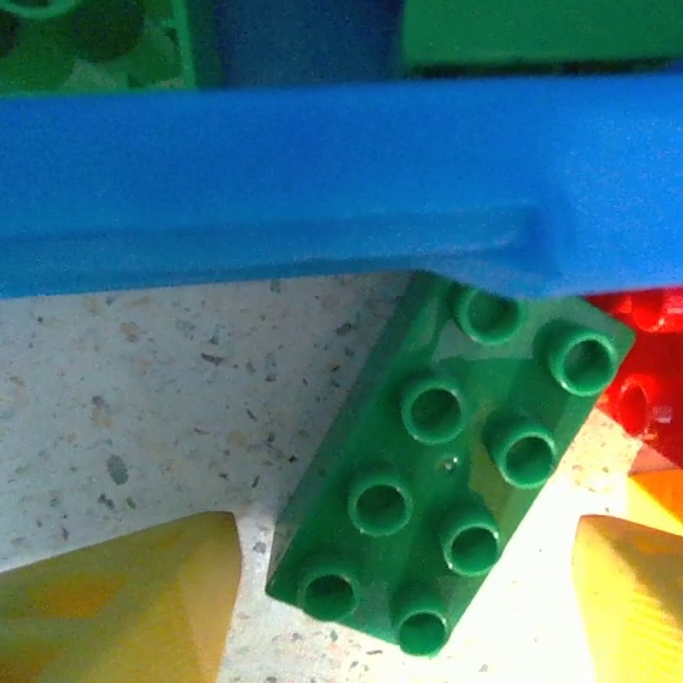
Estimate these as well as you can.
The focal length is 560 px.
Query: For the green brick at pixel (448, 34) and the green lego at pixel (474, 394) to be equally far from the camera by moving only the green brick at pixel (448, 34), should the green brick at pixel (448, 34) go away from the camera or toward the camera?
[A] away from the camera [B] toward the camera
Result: [A]
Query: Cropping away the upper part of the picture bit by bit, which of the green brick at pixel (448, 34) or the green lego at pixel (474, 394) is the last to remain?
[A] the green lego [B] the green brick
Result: [A]
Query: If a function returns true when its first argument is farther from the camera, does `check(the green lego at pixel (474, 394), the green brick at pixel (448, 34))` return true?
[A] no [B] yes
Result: [B]
